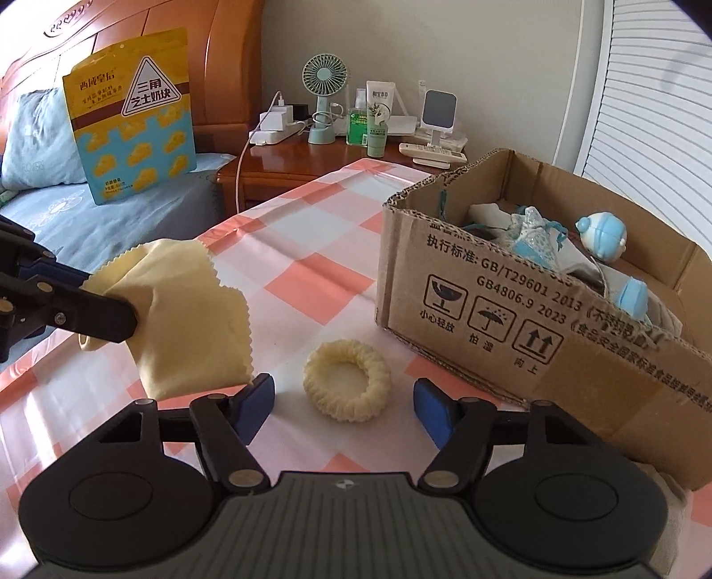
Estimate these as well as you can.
The spot at (276, 421) sits fifteen centimetres from the camera.
In camera coordinates, the spot at (400, 91) has a depth of seventy-one centimetres.
The Euclidean distance from the spot at (409, 316) to the spot at (400, 91) measures seventy-eight centimetres.
The spot at (135, 84) lies at roughly forty centimetres from the camera.
